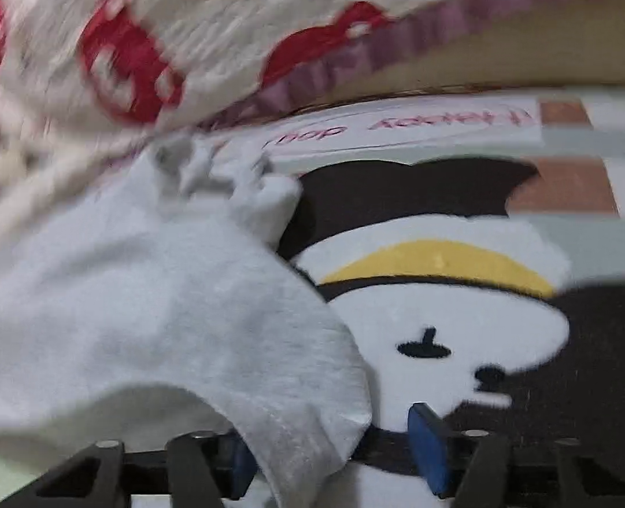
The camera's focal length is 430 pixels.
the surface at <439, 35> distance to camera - 403 millimetres
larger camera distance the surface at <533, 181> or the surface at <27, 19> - the surface at <27, 19>
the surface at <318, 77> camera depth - 495 millimetres
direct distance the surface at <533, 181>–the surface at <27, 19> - 887 millimetres
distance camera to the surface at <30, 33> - 626 millimetres
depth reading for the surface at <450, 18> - 385 millimetres
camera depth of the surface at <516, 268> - 192 millimetres
